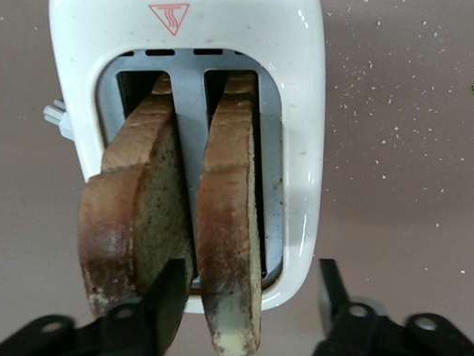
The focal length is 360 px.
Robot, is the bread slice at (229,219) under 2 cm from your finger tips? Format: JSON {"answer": false}
